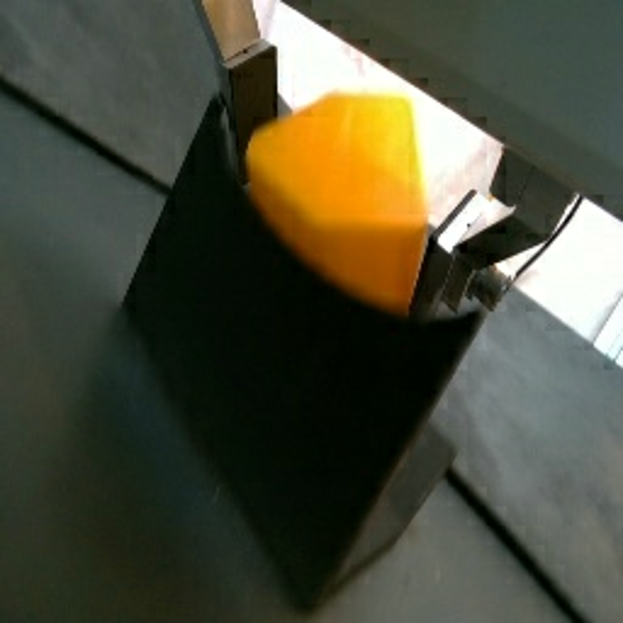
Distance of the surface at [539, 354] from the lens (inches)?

14 in

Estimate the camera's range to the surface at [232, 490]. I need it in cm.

12 cm

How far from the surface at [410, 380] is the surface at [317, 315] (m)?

0.03 m

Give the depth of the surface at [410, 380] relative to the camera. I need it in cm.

10 cm

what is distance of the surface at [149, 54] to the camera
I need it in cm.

37 cm

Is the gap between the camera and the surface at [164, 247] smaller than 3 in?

No

